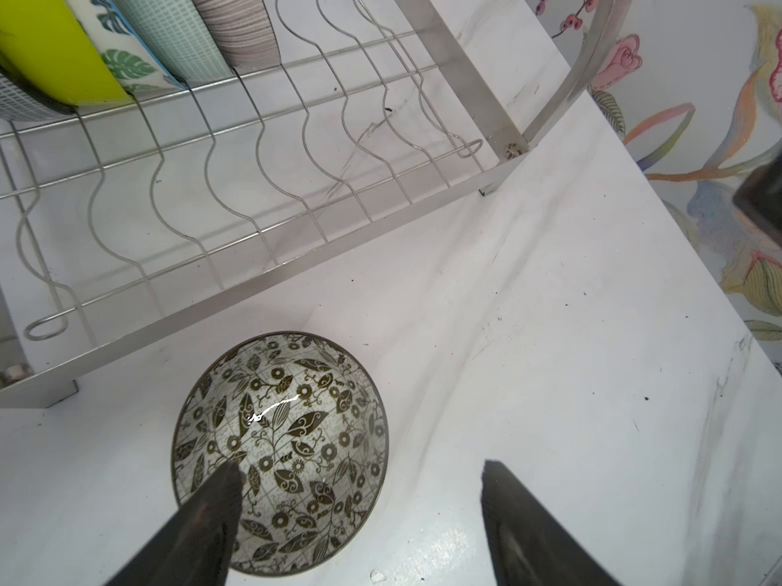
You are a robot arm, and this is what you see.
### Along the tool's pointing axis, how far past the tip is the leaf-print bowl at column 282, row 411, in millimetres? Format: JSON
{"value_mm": 118}

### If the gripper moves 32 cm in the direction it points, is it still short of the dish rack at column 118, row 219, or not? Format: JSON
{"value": false}

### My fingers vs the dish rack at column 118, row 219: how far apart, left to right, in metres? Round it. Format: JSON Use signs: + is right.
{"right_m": -0.18}

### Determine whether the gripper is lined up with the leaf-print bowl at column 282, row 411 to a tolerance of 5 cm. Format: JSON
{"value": false}

